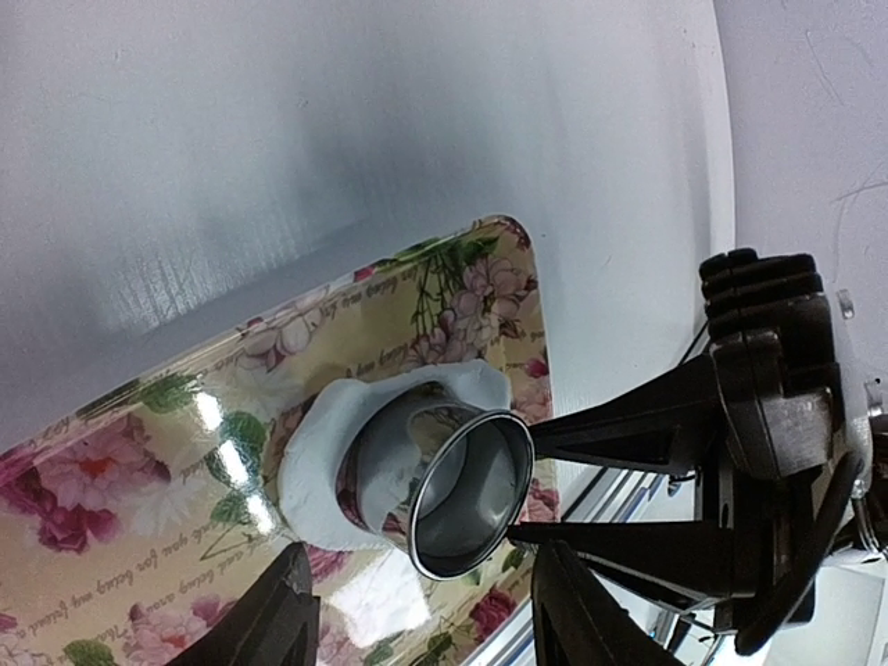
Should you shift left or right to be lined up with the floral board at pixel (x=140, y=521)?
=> left
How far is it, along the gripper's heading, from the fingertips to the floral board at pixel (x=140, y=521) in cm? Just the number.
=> 0.8
